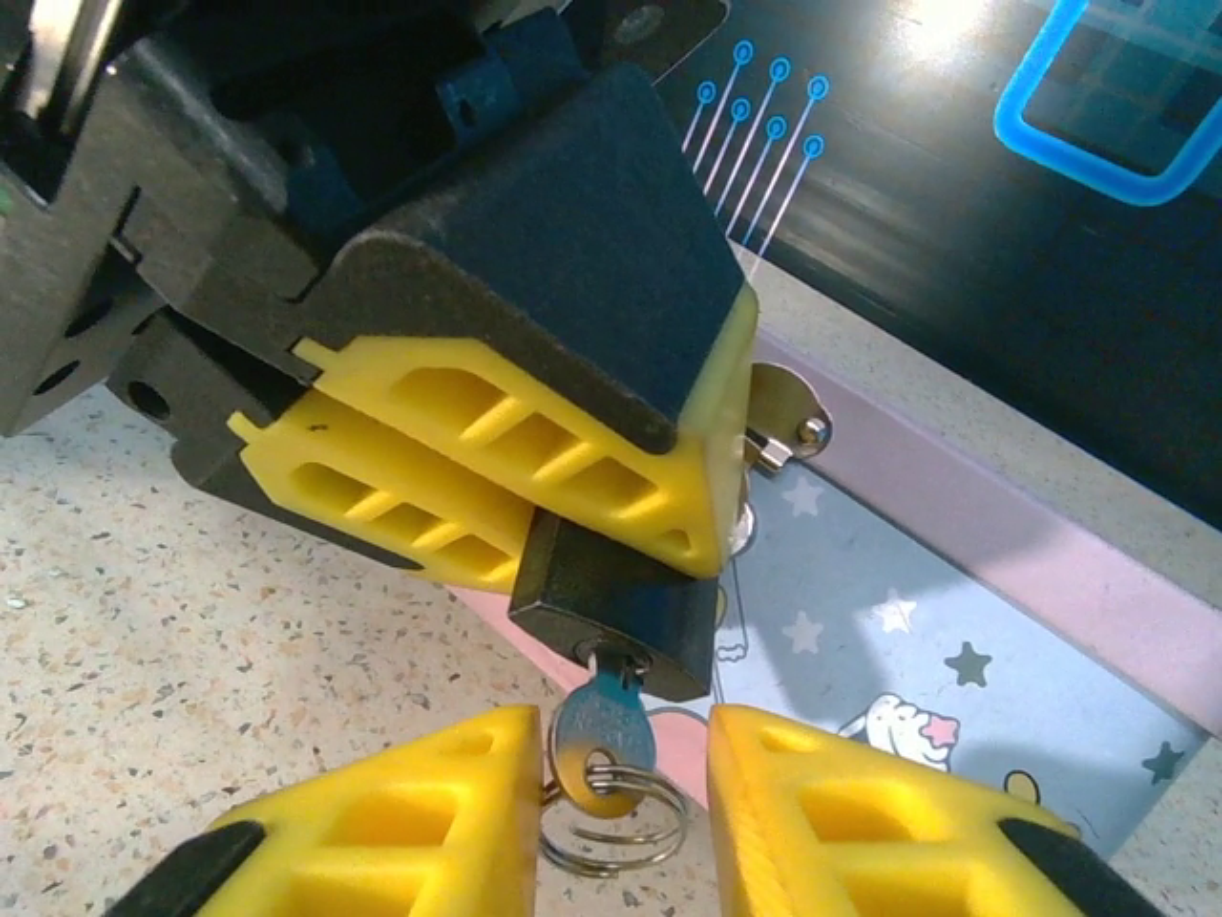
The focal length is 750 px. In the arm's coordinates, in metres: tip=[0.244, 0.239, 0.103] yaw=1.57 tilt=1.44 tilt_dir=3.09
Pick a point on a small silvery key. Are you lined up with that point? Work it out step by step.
Small silvery key: pixel (604, 723)
Going straight down, the gripper lands at: (619, 753)
Offset right in the image: about -0.002 m
Offset up in the image: about 0.004 m
Image right, in the arm's axes = (cos(yaw), sin(yaw)) = (cos(1.57), sin(1.57)) = (0.001, 1.000)
Image up, in the arm's axes = (-sin(yaw), cos(yaw)) = (-1.000, 0.001)
Move = offset right * image right + offset up * image up = -0.002 * (0.001, 1.000) + 0.004 * (-1.000, 0.001) = (-0.004, -0.002) m
Goal = tip + move = (0.244, 0.239) + (-0.004, -0.002) = (0.240, 0.237) m
Distance to move = sqrt((-0.004)^2 + (-0.002)^2) = 0.004 m
Lined up (within 0.02 m)? 0.004 < 0.02, so yes
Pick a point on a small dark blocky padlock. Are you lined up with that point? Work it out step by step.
Small dark blocky padlock: pixel (615, 602)
Going straight down, the gripper lands at: (619, 753)
Offset right in the image: about -0.004 m
Offset up in the image: about 0.015 m
Image right, in the arm's axes = (cos(yaw), sin(yaw)) = (cos(1.57), sin(1.57)) = (0.001, 1.000)
Image up, in the arm's axes = (-sin(yaw), cos(yaw)) = (-1.000, 0.001)
Move = offset right * image right + offset up * image up = -0.004 * (0.001, 1.000) + 0.015 * (-1.000, 0.001) = (-0.015, -0.004) m
Goal = tip + move = (0.244, 0.239) + (-0.015, -0.004) = (0.229, 0.235) m
Distance to move = sqrt((-0.015)^2 + (-0.004)^2) = 0.016 m
Lined up (within 0.02 m)? 0.016 < 0.02, so yes
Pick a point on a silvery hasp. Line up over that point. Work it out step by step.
Silvery hasp: pixel (783, 430)
Going straight down, the gripper lands at: (619, 753)
Offset right in the image: about 0.023 m
Offset up in the image: about 0.055 m
Image right, in the arm's axes = (cos(yaw), sin(yaw)) = (cos(1.57), sin(1.57)) = (0.001, 1.000)
Image up, in the arm's axes = (-sin(yaw), cos(yaw)) = (-1.000, 0.001)
Move = offset right * image right + offset up * image up = 0.023 * (0.001, 1.000) + 0.055 * (-1.000, 0.001) = (-0.055, 0.023) m
Goal = tip + move = (0.244, 0.239) + (-0.055, 0.023) = (0.189, 0.262) m
Distance to move = sqrt((-0.055)^2 + 0.023^2) = 0.060 m
Lined up before the move (within 0.02 m)? 0.060 >= 0.02, so no
